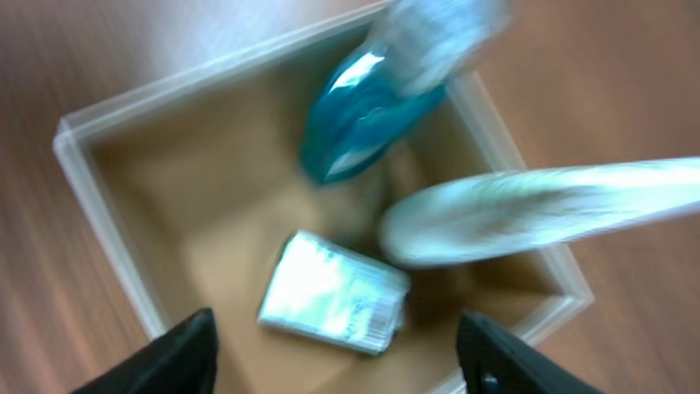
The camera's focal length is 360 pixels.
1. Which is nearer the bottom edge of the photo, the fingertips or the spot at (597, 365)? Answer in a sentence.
The spot at (597, 365) is closer to the bottom edge than the fingertips.
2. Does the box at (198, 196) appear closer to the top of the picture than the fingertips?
Yes.
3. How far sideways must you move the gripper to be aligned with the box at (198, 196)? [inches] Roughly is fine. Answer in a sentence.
For the fingers to line up with the box at (198, 196), the hand should shift 4 inches left.
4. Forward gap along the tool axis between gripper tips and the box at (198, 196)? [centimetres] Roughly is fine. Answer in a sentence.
The remaining forward travel before the fingers are even with the box at (198, 196) is 16 centimetres.
